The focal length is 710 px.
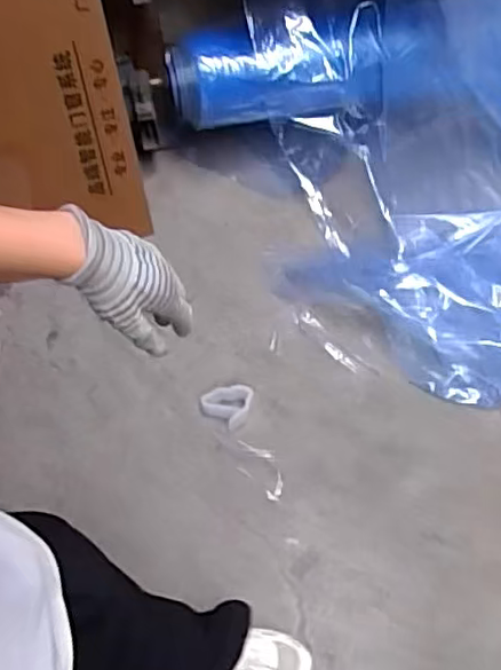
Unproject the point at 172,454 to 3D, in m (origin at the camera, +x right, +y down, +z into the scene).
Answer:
(-0.170, 0.253, 1.538)

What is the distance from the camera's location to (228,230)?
1817mm

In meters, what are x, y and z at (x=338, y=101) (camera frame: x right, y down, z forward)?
(0.213, -0.571, 1.708)

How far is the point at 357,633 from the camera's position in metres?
1.340

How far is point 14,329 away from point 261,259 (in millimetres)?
621

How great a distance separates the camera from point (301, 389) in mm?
1596

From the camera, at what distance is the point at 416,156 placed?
1.759m

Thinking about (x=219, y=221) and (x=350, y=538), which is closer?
(x=350, y=538)

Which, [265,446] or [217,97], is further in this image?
[217,97]

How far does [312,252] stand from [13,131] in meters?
0.746

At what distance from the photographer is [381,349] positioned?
1608 mm

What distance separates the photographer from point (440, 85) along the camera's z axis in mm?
1652

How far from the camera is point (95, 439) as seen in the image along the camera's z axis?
156.9cm

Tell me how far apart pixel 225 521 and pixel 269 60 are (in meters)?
1.042

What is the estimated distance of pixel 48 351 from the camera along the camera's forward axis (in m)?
1.657

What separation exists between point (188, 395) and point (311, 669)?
604 millimetres

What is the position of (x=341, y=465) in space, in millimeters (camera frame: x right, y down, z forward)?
(192, 273, 1521)

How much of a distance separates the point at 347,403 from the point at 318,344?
15.2cm

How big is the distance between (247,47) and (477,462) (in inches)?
41.81

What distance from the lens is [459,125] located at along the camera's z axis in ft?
5.720
